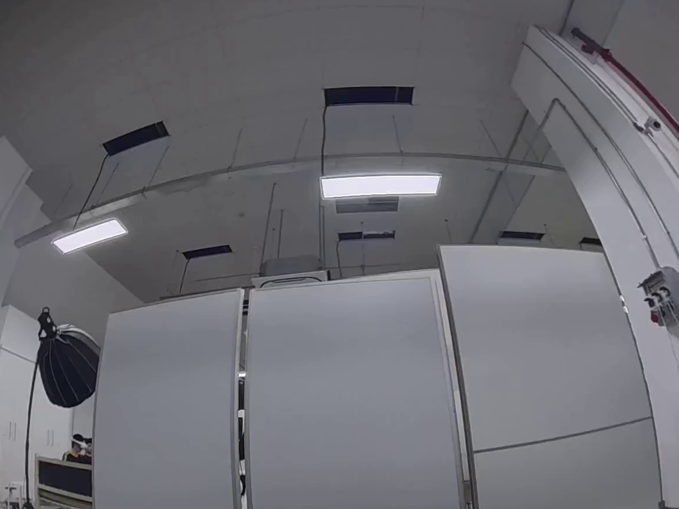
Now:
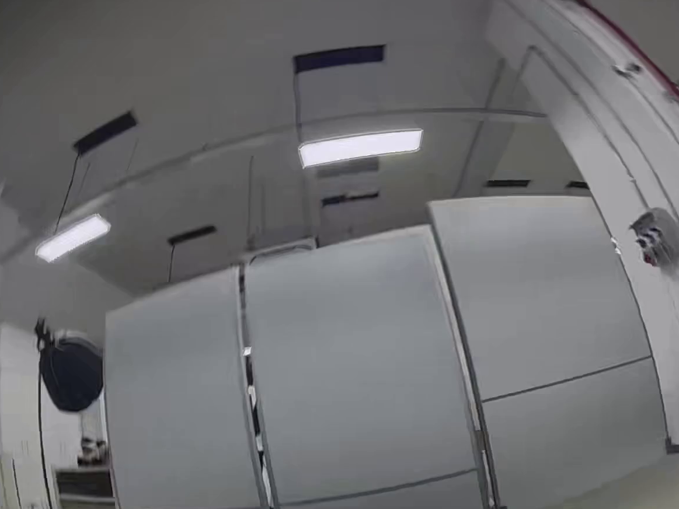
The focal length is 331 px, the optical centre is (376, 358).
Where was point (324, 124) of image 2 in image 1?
[347, 160]
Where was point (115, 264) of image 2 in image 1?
[127, 268]
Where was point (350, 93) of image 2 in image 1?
[377, 131]
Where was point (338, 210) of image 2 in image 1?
[353, 246]
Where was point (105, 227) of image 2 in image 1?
[123, 230]
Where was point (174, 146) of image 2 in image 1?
[201, 161]
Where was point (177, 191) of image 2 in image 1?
[198, 206]
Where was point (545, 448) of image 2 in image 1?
[535, 503]
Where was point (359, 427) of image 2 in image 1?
[346, 465]
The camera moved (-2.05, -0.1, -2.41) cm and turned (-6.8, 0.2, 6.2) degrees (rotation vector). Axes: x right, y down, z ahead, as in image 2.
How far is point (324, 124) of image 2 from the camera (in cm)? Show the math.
In image 1: (347, 160)
Lens distortion: too large to triangulate
Estimated depth ≈ 340.4 cm
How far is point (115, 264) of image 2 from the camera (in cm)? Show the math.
In image 1: (127, 268)
Lens distortion: too large to triangulate
Estimated depth ≈ 633.2 cm
